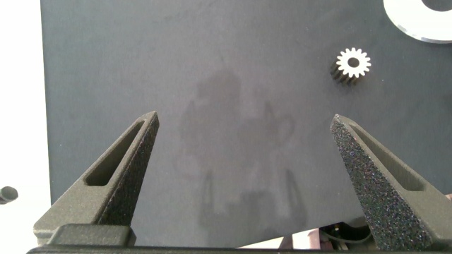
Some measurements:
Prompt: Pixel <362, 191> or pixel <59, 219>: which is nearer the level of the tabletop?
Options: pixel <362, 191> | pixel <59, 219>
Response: pixel <362, 191>

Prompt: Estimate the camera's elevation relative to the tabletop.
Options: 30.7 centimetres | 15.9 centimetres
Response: 30.7 centimetres

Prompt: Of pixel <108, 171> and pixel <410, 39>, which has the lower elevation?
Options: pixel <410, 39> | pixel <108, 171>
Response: pixel <410, 39>

